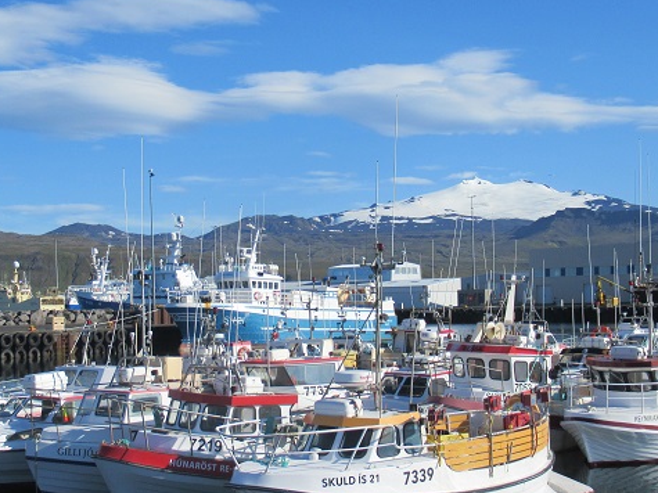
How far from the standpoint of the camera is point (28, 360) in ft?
230

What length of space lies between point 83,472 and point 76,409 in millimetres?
2334

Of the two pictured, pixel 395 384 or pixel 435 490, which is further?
pixel 395 384

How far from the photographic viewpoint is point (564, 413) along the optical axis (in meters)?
28.8

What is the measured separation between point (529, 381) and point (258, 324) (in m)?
46.0

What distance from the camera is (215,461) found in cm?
1950

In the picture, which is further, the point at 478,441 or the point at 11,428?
the point at 11,428

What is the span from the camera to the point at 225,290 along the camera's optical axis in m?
77.3

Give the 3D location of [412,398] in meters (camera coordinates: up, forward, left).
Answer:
(-4.32, 28.21, -2.35)

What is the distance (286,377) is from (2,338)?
46458 millimetres

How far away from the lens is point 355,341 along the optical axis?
1933 inches

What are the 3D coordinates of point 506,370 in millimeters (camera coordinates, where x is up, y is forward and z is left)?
(-3552, 28504, -5042)

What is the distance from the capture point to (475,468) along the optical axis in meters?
20.4

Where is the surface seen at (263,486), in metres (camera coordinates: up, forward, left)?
(-4.33, 17.63, 1.17)

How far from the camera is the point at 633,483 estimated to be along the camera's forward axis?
26.6 metres

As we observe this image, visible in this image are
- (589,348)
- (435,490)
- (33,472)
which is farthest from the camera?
(589,348)

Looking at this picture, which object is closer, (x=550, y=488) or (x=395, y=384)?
(x=550, y=488)

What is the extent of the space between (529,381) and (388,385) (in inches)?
160

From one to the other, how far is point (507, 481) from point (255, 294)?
183ft

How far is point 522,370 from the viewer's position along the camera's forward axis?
28690 mm

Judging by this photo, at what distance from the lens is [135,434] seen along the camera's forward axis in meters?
21.7

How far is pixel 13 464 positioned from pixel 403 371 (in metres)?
12.1

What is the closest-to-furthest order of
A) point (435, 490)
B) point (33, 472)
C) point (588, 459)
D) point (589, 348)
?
point (435, 490), point (33, 472), point (588, 459), point (589, 348)
